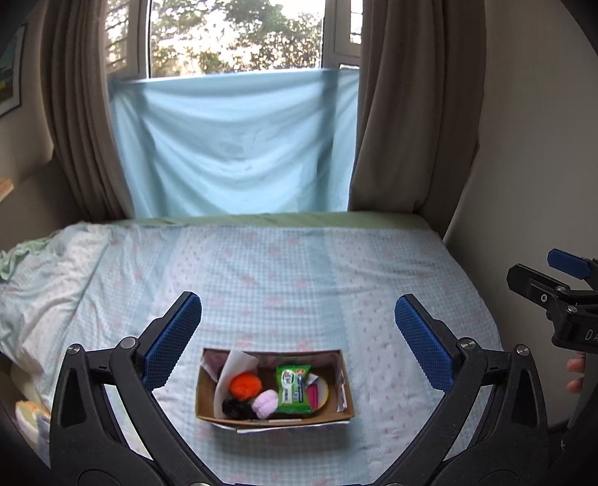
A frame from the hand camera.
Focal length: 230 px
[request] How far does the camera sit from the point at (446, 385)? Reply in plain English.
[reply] 5.5 cm or so.
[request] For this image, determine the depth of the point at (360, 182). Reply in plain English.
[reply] The point at (360, 182) sits about 99.8 cm away.
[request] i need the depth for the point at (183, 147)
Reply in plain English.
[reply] The depth is 99.9 cm.
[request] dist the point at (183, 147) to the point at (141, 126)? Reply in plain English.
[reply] I'd say 27.6 cm.
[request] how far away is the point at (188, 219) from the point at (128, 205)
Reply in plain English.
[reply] About 42.5 cm, straight-line.
